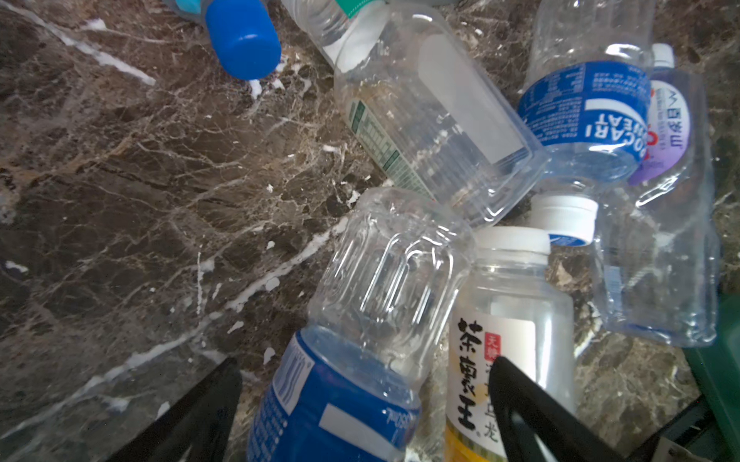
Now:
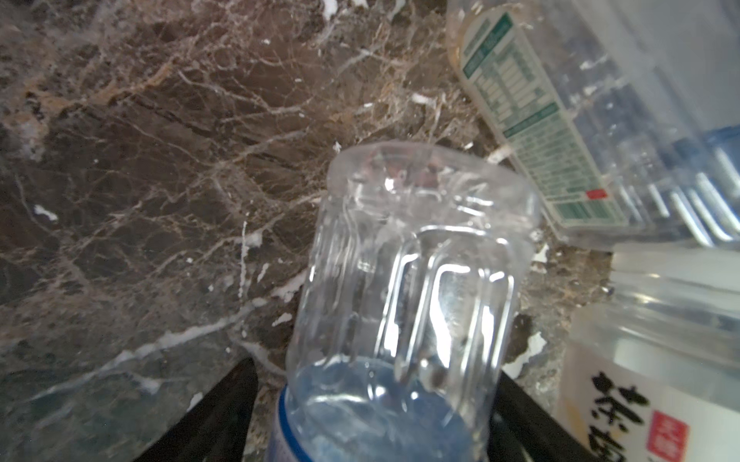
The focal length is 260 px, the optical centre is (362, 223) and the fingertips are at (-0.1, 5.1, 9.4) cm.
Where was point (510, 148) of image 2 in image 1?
[391, 178]
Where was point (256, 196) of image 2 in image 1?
[207, 231]
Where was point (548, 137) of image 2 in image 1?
[401, 169]
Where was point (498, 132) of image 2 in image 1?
[381, 168]
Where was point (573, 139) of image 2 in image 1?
[411, 171]
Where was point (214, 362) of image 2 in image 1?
[178, 372]
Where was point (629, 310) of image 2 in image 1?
[485, 276]
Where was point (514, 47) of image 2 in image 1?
[369, 119]
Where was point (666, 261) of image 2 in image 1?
[496, 238]
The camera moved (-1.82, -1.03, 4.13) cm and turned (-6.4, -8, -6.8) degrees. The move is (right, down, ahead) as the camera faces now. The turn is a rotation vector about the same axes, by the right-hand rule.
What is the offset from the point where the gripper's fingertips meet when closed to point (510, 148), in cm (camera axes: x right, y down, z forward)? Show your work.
Match in image 1: (391, 178)
Lens distortion: small
Without the rotation = (391, 178) rotated by (6.4, 8, 6.8) degrees = (437, 152)
Disparity in x = 437 - 510 = -73 px
Pixels from centre = 437 - 362 = 75 px
Depth = (focal length * move right - pixels from centre * move ahead) / disparity = (260 * (-1.82) - 75 * 4.13) / (-73) = (-473.2 - 309.75) / (-73) = -782.95 / (-73) = 10.7 cm
Right of the camera ~ 6.1 cm
Down from the camera ~ -2.9 cm
Offset = (right, down, depth) - fingertips = (6.1, -2.9, 10.7) - (-0.1, 5.1, 9.4) = (6.2, -8.0, 1.3) cm
Between the fingers? no
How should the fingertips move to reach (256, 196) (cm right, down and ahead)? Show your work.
Match in image 1: (207, 231)
Lens distortion: small
Without the rotation = (207, 231) rotated by (6.4, 8, 6.8) degrees = (254, 187)
Disparity in y = 187 - 196 = -9 px, too small to triangulate
Depth ~ 11.3 cm
Right of the camera = (x - centre x) * depth / focal length = (256 - 362) * 11.3 / 260 = -4.6 cm
Down from the camera = (y - centre y) * depth / focal length = (196 - 223) * 11.3 / 260 = -1.2 cm
Offset = (right, down, depth) - fingertips = (-4.6, -1.2, 11.3) - (-0.1, 5.1, 9.4) = (-4.5, -6.3, 1.9) cm
Between the fingers? no
